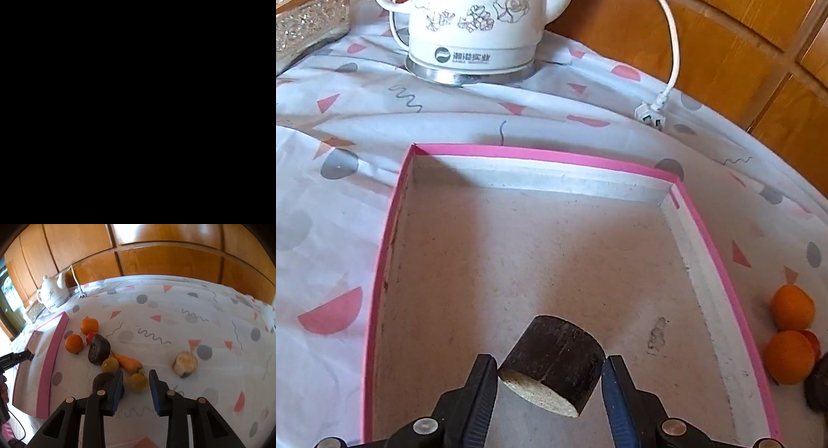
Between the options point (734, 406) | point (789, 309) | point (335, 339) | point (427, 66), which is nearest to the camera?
point (335, 339)

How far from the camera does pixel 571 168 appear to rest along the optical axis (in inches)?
8.57

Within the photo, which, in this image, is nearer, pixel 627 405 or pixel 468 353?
pixel 627 405

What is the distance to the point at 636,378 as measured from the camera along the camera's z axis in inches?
5.95

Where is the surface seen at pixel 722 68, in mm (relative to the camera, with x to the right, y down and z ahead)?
(219, -213, 358)

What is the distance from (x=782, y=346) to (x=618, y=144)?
0.643ft

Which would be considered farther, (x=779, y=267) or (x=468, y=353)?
(x=779, y=267)

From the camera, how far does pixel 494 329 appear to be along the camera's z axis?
0.150 metres

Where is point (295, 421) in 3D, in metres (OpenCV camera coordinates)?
(-0.116, 0.082, 0.093)

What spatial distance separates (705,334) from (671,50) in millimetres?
357

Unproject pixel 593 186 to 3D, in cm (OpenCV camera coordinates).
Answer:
(2.8, -2.6, 22.9)

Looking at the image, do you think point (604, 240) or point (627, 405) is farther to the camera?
point (604, 240)

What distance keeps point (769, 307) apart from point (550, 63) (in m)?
0.369

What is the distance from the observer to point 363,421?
3.31 inches

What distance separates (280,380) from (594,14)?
47.5cm

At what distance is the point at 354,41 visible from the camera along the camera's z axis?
353 mm

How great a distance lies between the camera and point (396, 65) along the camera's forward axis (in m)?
0.316

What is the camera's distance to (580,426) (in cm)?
12.8

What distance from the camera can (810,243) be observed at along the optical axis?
30.5 cm

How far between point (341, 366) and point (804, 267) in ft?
1.351

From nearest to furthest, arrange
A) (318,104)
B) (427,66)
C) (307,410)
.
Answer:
(307,410), (318,104), (427,66)

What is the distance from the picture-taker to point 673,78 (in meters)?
0.291

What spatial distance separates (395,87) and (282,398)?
0.910ft
